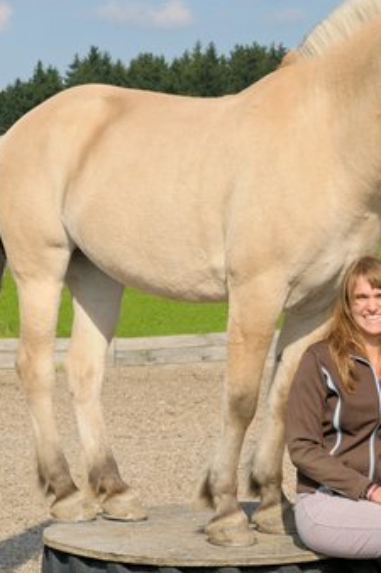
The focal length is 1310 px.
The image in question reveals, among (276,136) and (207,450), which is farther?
(207,450)

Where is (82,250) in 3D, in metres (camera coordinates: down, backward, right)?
(-0.15, -5.40, -0.45)

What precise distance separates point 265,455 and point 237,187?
106 cm

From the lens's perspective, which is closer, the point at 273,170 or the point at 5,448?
the point at 273,170

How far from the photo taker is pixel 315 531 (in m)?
4.34

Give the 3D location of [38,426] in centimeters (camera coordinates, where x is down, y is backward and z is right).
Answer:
(58, -541, -63)

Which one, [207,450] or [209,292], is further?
[207,450]

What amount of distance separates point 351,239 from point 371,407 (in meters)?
0.61

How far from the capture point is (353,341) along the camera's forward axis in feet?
14.3

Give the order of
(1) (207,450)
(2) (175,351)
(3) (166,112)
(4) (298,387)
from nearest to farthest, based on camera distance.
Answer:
(4) (298,387), (3) (166,112), (1) (207,450), (2) (175,351)

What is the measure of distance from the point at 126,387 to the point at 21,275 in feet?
19.6

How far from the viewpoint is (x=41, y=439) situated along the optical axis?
539 cm

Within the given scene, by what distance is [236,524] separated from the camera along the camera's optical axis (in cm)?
461

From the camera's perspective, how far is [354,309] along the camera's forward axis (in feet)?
14.3

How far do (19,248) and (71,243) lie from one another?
0.24 m

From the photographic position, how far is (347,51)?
15.3ft

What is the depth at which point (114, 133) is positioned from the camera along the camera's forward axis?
17.3ft

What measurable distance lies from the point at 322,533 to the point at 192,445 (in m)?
4.73

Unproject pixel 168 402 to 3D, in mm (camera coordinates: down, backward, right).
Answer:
(948, -10730, -180)

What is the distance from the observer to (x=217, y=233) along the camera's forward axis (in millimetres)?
4711

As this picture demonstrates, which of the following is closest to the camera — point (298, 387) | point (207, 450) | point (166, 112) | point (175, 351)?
point (298, 387)

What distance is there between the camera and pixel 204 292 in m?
4.85

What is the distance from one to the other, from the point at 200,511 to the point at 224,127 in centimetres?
152
